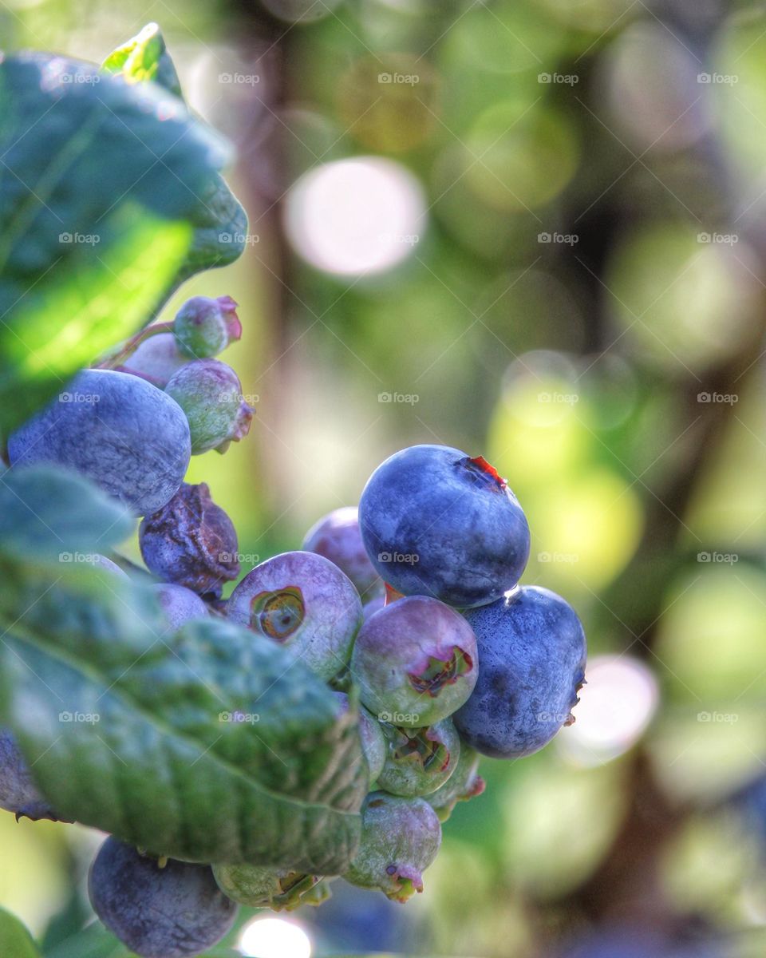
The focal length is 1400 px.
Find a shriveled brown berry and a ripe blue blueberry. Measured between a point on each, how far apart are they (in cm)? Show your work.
Shriveled brown berry: pixel (191, 542), depth ~ 12.8 cm
Ripe blue blueberry: pixel (111, 437), depth ~ 11.9 cm
Gap in the image plane ~ 1.1 cm
Depth gap = 12.8 - 11.9 = 0.9 cm
Straight-line distance = sqrt(gap in the image plane**2 + depth gap**2) = sqrt(1.1**2 + 0.9**2) = 1.4 cm
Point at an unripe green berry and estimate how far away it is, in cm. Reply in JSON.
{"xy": [270, 886], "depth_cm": 12.4}
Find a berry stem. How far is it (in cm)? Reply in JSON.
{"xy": [132, 345], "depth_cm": 13.5}
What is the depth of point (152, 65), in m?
0.126
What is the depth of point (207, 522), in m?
0.130
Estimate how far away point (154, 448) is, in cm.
12.0
